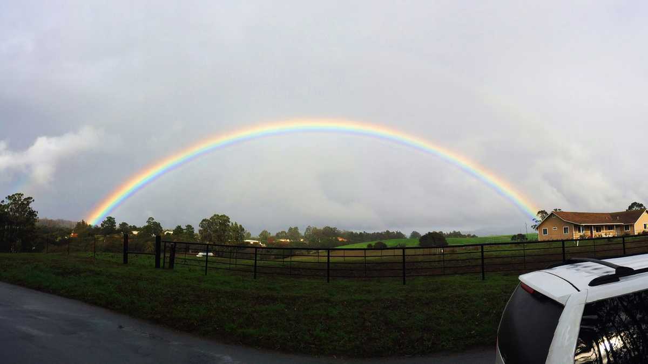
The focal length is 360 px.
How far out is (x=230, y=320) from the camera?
7664 millimetres

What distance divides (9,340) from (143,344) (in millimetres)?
2149

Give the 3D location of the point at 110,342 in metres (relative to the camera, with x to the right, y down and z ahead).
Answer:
(-3.74, 2.81, 6.26)

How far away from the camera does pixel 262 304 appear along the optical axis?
9.09 meters

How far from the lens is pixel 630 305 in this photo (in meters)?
2.15

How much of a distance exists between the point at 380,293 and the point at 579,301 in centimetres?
973

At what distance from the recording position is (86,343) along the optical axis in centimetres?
610

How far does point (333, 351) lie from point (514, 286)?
7.86 meters

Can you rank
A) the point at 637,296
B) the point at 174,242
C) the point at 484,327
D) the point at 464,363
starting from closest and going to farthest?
the point at 637,296 → the point at 464,363 → the point at 484,327 → the point at 174,242

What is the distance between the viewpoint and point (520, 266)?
63.5 feet

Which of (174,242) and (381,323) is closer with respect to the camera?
(381,323)

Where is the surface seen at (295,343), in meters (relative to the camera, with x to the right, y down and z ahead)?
(-0.53, 2.95, 6.52)

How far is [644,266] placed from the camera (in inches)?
96.3

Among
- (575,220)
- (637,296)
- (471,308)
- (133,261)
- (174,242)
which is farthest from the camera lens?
(575,220)

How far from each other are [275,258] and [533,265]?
1390cm

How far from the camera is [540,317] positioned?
2297mm

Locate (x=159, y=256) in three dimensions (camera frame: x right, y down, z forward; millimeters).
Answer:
(-8463, 3836, 18375)

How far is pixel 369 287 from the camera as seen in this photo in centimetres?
1287

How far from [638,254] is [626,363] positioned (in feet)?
5.43

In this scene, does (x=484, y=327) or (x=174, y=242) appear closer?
(x=484, y=327)

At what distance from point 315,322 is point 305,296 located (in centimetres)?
273

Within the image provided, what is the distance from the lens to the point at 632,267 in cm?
247

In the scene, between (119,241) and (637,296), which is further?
(119,241)
